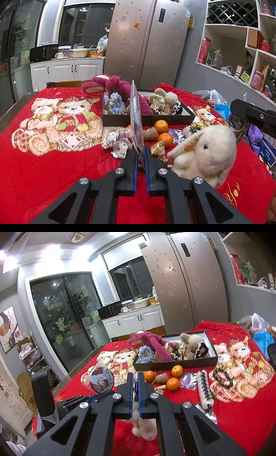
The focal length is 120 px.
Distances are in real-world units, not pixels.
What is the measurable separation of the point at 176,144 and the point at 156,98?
16.5cm

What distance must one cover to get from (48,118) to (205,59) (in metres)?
1.35

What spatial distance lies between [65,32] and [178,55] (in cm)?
201.3

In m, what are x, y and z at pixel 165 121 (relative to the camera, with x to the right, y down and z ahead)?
(0.080, 0.027, 0.334)

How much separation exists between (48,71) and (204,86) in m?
2.14

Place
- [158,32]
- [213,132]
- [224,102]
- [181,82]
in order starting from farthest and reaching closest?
[181,82]
[158,32]
[224,102]
[213,132]

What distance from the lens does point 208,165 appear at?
0.10 metres

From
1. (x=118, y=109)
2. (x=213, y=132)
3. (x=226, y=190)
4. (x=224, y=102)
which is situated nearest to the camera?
(x=213, y=132)

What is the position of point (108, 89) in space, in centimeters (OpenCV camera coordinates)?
(-9.7, -7.4, 37.4)

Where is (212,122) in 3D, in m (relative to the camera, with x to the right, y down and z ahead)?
(0.330, 0.043, 0.431)

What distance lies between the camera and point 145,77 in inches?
52.96

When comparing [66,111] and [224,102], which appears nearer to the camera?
[66,111]

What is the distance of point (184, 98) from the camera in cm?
61.0

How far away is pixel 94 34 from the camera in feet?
5.28

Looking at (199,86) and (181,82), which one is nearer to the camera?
(199,86)

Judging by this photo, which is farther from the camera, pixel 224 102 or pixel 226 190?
pixel 224 102

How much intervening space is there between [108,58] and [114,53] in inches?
3.40

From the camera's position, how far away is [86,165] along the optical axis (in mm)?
196

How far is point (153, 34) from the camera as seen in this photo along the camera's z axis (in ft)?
3.54

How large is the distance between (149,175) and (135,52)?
130.4 centimetres

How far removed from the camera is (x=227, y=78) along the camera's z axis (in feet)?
2.37

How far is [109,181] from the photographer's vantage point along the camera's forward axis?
0.216 feet

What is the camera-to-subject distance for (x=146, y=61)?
1.24 m
